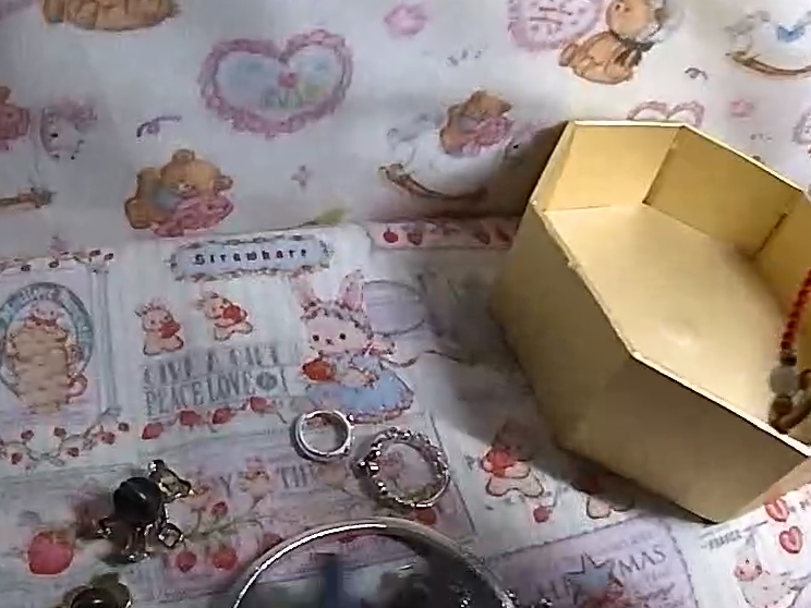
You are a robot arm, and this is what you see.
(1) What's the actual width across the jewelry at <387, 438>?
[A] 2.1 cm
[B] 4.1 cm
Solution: [A] 2.1 cm
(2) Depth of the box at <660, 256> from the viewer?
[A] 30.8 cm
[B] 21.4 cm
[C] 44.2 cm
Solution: [B] 21.4 cm
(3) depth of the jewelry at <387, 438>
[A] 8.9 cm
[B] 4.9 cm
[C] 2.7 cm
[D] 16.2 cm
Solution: [D] 16.2 cm
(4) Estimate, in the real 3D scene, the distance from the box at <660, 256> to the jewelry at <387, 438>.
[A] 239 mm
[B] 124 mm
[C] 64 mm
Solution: [B] 124 mm
